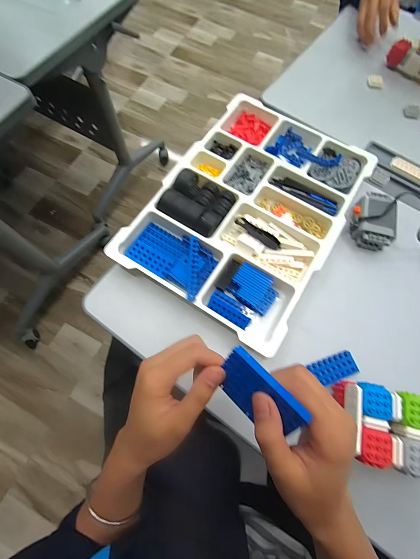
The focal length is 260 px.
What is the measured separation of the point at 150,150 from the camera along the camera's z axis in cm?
113.2

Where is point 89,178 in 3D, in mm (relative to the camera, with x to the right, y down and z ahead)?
(-543, -455, 1176)

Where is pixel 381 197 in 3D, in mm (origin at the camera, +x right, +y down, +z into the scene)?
(268, -128, 408)

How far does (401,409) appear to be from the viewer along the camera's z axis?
0.886 feet

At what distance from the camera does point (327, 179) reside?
1.386 ft

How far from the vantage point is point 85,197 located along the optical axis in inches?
44.95

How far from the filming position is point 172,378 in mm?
219

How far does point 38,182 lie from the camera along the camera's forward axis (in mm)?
1152

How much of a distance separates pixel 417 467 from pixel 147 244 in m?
0.397

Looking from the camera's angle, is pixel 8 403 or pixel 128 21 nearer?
pixel 8 403

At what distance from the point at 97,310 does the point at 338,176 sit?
1.394 ft

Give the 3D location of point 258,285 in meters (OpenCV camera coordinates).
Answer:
(0.069, 0.009, 0.369)

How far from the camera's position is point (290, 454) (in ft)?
0.614

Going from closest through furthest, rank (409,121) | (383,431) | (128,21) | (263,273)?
(383,431), (263,273), (409,121), (128,21)

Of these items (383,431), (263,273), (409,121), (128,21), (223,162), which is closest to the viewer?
(383,431)

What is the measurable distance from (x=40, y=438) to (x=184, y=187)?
1004mm

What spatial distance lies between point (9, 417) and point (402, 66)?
4.874ft

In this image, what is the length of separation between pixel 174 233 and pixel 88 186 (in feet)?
3.164

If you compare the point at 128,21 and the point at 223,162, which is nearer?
the point at 223,162

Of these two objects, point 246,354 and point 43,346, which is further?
point 43,346

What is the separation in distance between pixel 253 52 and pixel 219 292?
169.2 centimetres

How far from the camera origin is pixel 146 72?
56.49 inches

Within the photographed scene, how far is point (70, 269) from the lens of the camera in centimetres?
97.7
